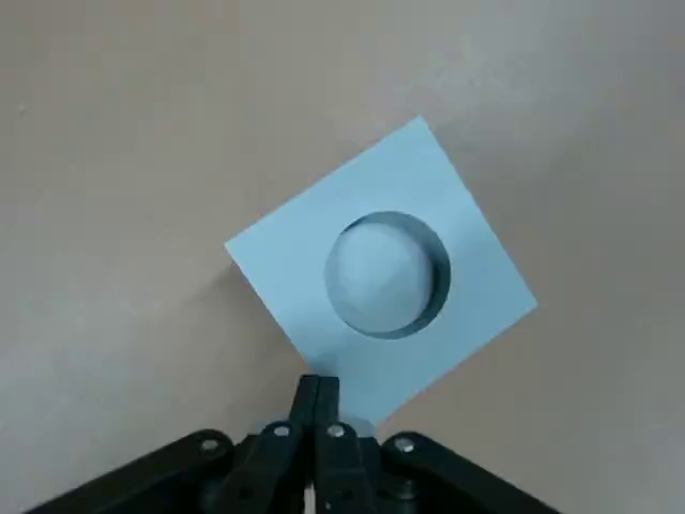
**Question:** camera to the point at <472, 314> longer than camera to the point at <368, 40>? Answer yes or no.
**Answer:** no

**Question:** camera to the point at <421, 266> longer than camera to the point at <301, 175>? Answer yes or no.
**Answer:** no

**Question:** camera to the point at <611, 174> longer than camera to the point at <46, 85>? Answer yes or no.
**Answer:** yes

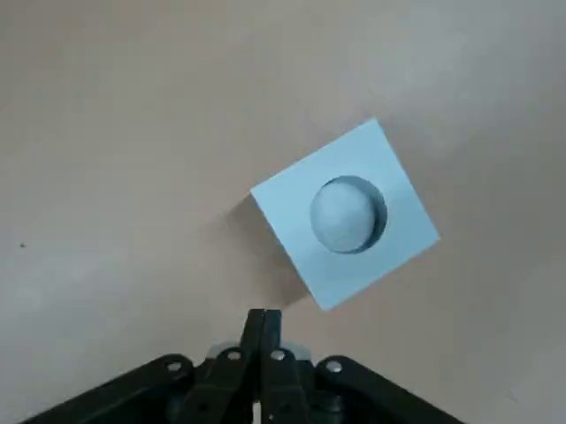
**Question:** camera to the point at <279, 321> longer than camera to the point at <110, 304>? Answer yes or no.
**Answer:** no

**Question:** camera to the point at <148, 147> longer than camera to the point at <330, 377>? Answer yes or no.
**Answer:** yes

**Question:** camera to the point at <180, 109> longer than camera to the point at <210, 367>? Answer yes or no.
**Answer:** yes

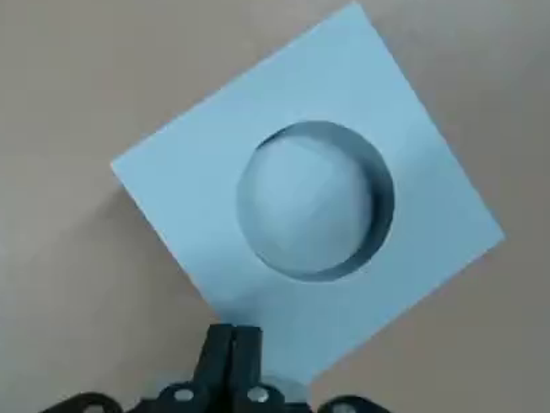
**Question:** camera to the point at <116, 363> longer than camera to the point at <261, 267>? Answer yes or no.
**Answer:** yes

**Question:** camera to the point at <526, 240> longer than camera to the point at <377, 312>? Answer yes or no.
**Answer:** yes

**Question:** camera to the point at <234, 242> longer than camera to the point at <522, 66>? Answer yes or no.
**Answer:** no

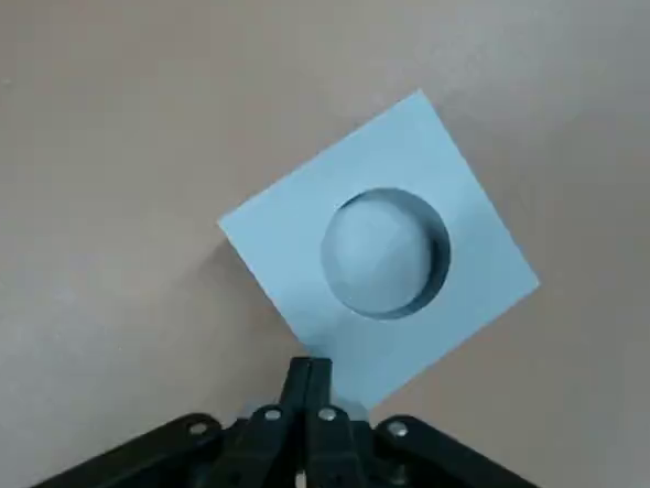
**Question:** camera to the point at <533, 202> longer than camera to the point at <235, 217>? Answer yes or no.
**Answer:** yes

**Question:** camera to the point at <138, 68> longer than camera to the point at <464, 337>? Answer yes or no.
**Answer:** yes

